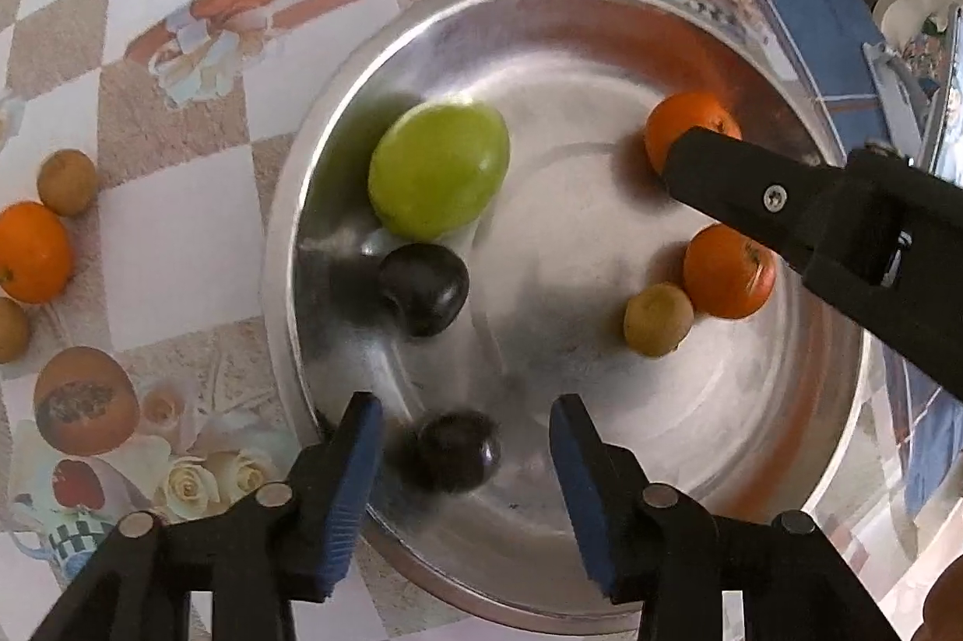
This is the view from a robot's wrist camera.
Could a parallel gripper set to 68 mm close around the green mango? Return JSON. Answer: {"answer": true}
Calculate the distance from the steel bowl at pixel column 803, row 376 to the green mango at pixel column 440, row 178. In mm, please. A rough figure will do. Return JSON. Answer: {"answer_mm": 177}
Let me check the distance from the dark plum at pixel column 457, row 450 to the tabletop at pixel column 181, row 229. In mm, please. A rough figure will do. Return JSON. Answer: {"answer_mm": 120}
